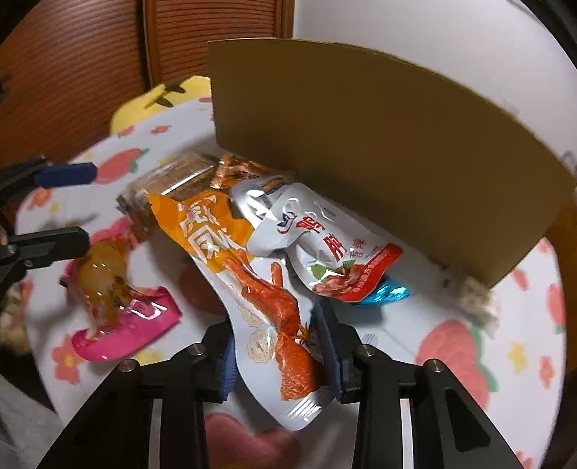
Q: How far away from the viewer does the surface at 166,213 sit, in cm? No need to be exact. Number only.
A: 13
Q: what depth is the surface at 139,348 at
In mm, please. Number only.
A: 101
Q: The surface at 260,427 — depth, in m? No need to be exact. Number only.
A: 0.08
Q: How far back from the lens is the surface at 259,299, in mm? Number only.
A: 106
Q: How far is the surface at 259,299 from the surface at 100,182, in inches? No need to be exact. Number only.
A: 9
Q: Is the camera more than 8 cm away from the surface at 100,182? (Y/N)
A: Y.
